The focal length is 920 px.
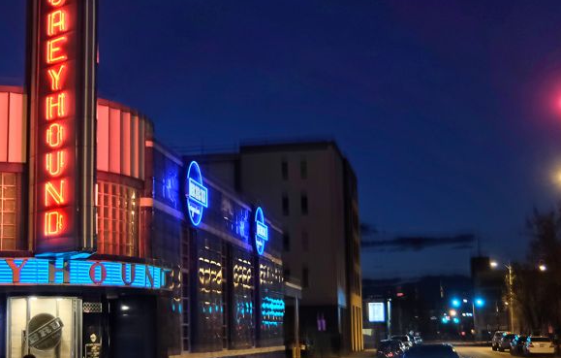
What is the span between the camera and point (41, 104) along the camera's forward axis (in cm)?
2354

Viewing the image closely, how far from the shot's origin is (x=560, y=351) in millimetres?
60467

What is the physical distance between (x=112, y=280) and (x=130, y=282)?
2.16ft

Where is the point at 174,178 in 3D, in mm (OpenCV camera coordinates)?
(-3497, -31, 30167)

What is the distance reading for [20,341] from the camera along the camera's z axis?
81.1 feet

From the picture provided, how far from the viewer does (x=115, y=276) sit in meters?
24.2

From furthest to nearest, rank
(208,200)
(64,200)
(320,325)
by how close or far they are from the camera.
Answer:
(320,325), (208,200), (64,200)

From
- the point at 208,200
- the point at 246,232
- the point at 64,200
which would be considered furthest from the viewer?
the point at 246,232

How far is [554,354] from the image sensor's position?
58.2 metres

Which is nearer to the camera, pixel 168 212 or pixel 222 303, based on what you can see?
pixel 168 212

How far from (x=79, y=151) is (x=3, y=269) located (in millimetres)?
3595

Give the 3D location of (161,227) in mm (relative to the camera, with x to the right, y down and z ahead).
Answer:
(-3713, 1508, 28352)

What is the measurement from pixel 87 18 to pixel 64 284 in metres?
6.88

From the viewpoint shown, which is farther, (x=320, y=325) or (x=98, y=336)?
(x=320, y=325)

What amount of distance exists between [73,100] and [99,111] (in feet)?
7.15

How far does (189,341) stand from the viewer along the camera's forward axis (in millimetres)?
32071

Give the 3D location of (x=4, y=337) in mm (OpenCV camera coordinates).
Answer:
(-7442, 4255, 24364)

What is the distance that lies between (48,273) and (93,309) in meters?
3.40

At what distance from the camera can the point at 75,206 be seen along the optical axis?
22842 millimetres

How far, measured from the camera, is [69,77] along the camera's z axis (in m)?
23.1

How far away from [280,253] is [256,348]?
34.5 feet

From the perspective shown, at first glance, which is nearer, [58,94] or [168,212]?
[58,94]

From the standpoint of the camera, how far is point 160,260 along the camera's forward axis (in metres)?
27.2
